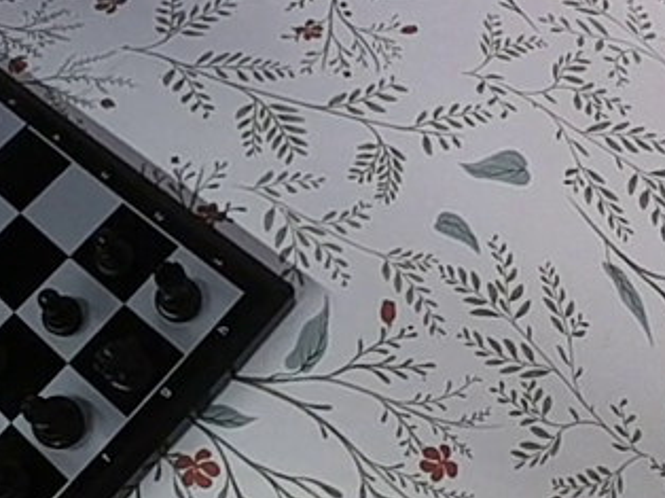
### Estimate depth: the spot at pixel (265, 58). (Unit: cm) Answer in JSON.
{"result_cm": 33.9}

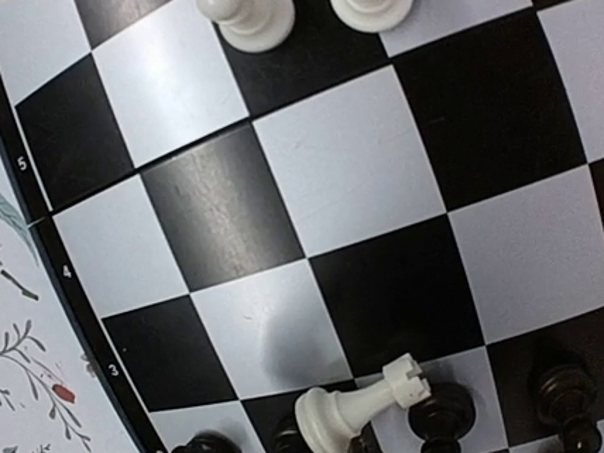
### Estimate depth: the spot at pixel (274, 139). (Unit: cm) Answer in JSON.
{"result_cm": 9.9}

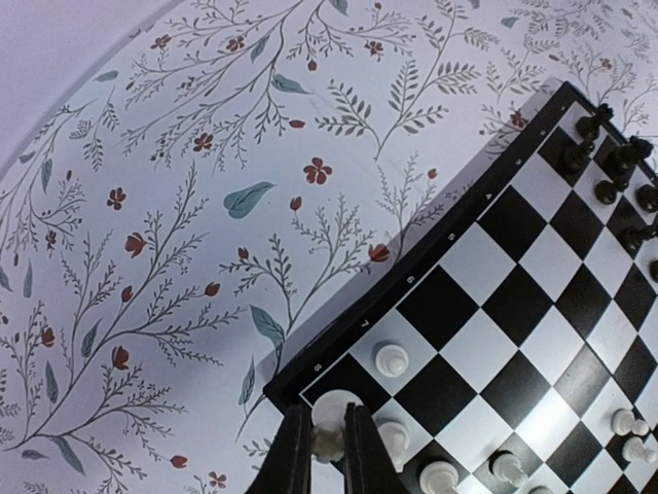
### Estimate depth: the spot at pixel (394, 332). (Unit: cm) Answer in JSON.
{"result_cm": 16.6}

